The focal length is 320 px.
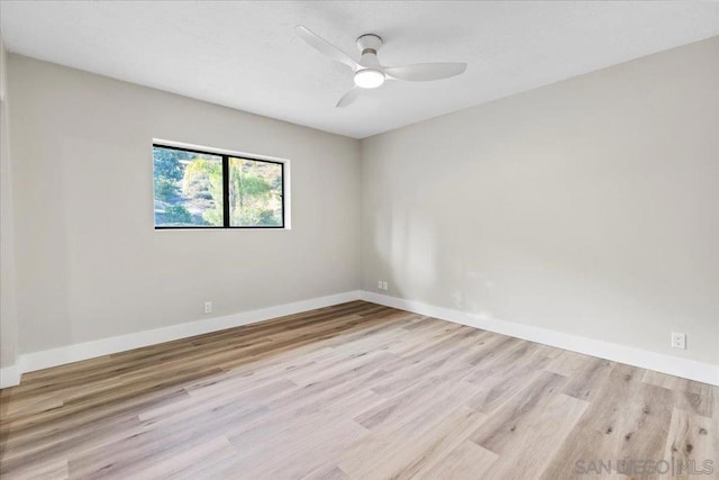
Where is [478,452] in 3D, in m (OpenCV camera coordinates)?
(0.62, 1.12, 1.71)

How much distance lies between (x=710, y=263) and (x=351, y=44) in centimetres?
311

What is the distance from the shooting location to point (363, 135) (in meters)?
4.88

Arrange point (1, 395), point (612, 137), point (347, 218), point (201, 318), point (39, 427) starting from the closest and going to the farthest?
point (39, 427), point (1, 395), point (612, 137), point (201, 318), point (347, 218)

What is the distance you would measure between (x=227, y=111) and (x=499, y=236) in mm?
3349

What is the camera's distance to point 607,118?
9.25 feet

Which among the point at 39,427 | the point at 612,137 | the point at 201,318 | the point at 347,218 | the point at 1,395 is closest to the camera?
the point at 39,427

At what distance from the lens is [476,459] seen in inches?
65.4

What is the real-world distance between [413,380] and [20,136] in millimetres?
3668

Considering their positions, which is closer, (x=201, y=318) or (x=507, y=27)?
(x=507, y=27)

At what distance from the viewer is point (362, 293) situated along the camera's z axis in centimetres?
516

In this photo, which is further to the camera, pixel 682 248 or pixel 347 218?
pixel 347 218

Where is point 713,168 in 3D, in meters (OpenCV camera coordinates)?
(2.58, -0.52, 2.37)

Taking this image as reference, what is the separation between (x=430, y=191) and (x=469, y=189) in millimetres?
528

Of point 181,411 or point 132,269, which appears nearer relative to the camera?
point 181,411

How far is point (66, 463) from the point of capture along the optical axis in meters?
1.64

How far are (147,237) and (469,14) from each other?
3.33 m

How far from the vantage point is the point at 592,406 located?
213cm

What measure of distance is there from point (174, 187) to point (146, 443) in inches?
98.7

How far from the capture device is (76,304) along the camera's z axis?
9.29 feet

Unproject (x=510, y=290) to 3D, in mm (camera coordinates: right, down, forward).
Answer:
(1617, 541, 3475)

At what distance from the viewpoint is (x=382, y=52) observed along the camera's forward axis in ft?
8.30

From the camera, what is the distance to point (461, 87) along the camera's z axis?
3168mm
